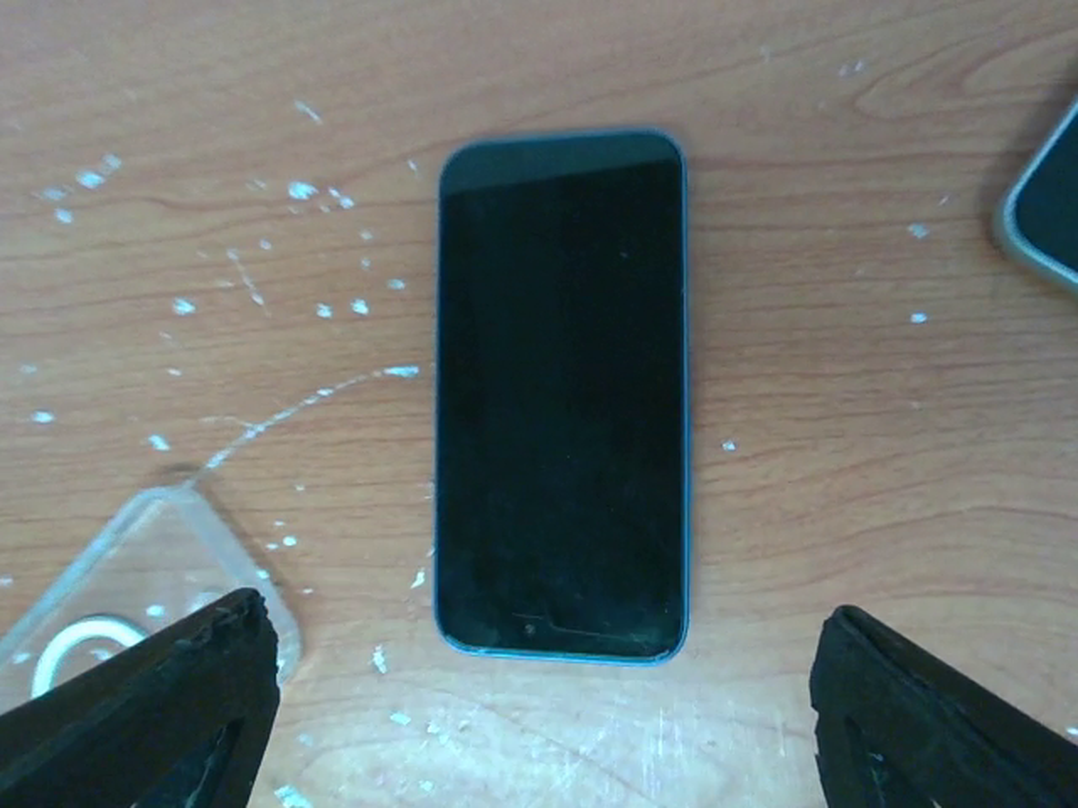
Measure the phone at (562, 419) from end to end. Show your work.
Physical size ≈ 14.7 cm
Opposite edges: (560, 656), (566, 133)
Size in pixels = √((566 − 560)² + (656 − 133)²) = 523 px
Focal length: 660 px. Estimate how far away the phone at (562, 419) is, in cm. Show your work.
Distance from the camera = focal length × physical size / size in pixels = 660 × 14.7 / 523 = 18.6 cm
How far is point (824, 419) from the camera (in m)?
0.177
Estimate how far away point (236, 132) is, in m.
0.216
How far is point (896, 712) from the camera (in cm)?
7.3
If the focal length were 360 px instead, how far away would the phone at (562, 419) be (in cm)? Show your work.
Distance from the camera = focal length × physical size / size in pixels = 360 × 14.7 / 523 = 10.1 cm
